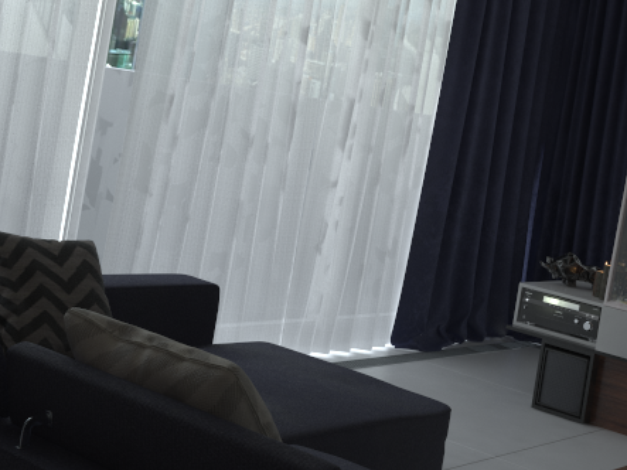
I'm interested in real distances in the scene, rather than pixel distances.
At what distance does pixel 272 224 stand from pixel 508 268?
2.02 m

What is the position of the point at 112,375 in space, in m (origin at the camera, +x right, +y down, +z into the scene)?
(-0.38, 0.26, 2.42)

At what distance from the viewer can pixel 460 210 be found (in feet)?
21.3

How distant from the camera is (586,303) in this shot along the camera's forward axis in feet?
17.9

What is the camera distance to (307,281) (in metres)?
5.63

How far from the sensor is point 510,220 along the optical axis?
271 inches

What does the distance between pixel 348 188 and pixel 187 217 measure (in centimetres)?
109

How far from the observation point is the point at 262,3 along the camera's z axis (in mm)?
5041

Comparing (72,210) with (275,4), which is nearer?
(72,210)

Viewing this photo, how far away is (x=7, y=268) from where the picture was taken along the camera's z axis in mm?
3514

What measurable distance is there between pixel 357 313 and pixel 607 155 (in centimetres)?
183

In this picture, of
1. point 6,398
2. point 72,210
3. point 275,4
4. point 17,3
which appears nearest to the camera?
point 6,398

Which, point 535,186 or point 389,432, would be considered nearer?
point 389,432

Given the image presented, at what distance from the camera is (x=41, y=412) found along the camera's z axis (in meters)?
2.51

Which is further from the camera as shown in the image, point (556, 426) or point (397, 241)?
point (397, 241)

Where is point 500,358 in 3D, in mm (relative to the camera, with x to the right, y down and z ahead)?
(953, 622, 6483)

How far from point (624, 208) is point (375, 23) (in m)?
1.39

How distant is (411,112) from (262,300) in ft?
4.02

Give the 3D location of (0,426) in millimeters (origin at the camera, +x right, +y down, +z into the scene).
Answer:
(-619, 374, 2566)

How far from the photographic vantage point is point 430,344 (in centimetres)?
647

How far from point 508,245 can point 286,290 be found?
180 centimetres

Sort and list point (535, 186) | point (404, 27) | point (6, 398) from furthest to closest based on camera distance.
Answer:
point (535, 186) > point (404, 27) > point (6, 398)

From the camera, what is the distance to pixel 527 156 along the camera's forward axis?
697 centimetres
